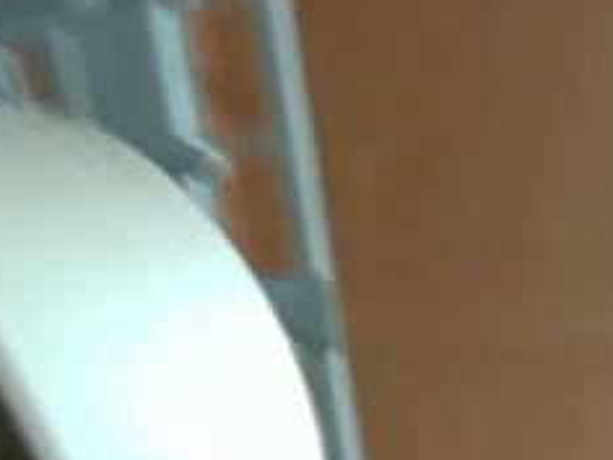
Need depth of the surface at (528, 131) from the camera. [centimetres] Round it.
Depth: 43 cm.
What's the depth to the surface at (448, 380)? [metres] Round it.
Its depth is about 0.49 m.
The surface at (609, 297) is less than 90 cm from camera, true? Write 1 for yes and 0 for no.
1
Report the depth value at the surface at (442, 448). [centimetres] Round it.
50 cm from the camera.
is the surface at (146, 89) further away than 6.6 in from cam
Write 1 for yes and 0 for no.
1
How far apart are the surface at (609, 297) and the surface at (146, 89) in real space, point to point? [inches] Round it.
About 11 in, straight-line.
